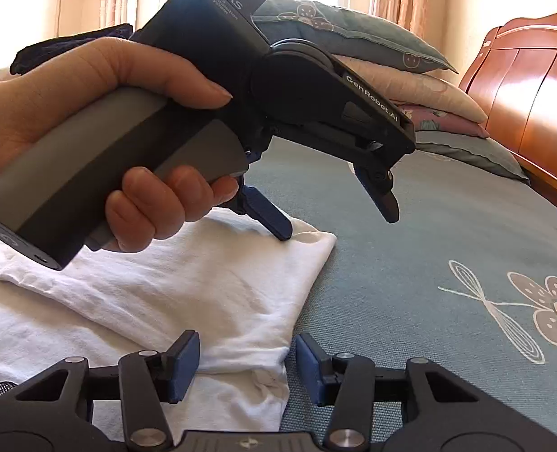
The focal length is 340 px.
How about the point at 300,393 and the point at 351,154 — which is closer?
the point at 300,393

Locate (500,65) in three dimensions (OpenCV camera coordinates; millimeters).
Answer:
(872, -647, 992)

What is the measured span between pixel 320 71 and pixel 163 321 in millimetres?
141

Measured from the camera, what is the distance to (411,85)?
763 millimetres

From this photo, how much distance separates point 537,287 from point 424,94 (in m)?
0.649

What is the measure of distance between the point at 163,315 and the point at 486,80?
1.442 metres

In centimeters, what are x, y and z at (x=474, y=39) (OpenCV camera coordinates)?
(111.1, -107.0, 144.1)

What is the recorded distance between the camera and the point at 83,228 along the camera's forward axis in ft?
0.334

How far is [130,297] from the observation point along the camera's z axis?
0.170 m

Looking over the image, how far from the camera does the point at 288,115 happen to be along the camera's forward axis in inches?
6.17

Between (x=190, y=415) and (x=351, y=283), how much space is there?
14.3 cm

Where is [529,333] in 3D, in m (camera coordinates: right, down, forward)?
(0.200, 0.076, 0.200)

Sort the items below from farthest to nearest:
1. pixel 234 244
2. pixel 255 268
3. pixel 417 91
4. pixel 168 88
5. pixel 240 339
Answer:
1. pixel 417 91
2. pixel 234 244
3. pixel 255 268
4. pixel 240 339
5. pixel 168 88

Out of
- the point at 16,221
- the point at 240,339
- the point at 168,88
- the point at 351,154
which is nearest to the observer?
the point at 16,221

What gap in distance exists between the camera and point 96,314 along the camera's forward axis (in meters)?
0.156

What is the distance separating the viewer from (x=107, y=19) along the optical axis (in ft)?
6.371

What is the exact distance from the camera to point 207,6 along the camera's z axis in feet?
0.381

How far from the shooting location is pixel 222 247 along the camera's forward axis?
8.84 inches

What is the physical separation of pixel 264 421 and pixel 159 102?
139mm

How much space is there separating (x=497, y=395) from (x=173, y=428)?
176 mm

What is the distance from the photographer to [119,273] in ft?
0.613

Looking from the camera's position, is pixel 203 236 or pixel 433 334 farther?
pixel 203 236

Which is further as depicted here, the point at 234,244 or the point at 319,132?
the point at 234,244
